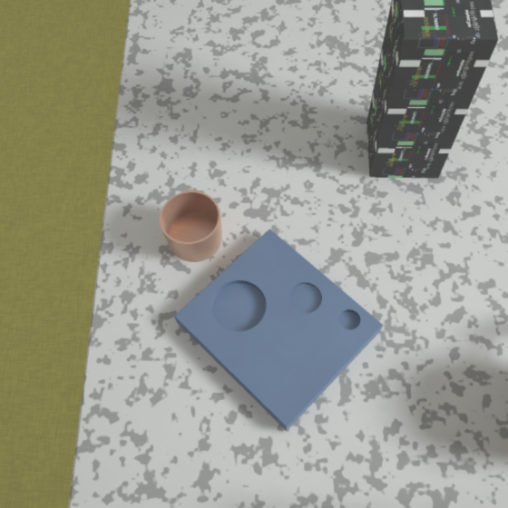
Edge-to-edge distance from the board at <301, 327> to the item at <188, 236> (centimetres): 2.1 centimetres
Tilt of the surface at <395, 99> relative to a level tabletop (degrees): 90°
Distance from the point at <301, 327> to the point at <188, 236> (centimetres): 12.5 centimetres
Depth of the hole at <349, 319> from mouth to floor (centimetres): 0.5 centimetres
